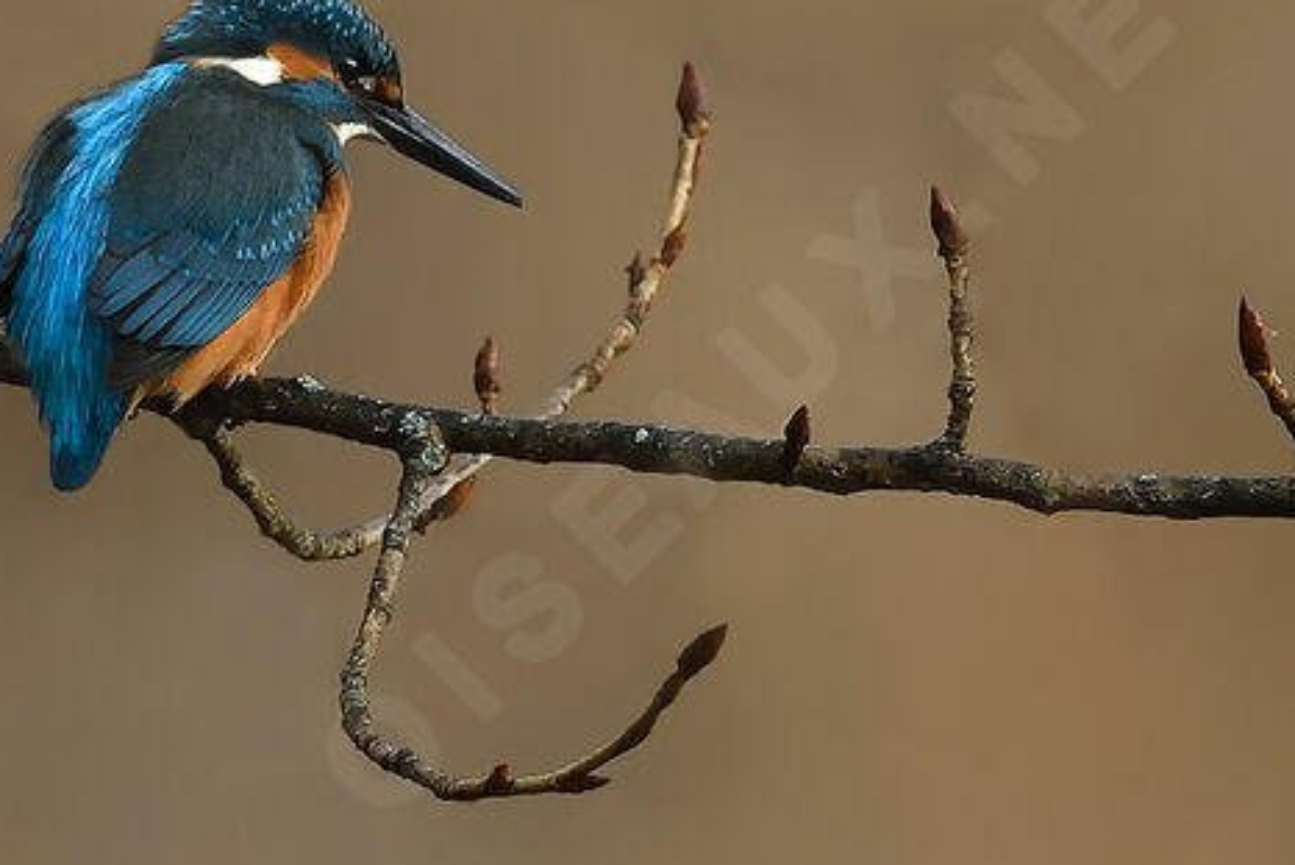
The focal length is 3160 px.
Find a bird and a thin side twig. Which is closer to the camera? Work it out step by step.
Bird: pixel (198, 204), depth: about 72.1 cm
Thin side twig: pixel (637, 279), depth: about 65.5 cm
Depths: 65.5 < 72.1
Closer to the camera: thin side twig
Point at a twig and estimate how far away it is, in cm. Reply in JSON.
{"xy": [484, 365], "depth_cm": 68.2}
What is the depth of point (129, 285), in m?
0.69
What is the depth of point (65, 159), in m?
0.73
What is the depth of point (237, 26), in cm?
79.1
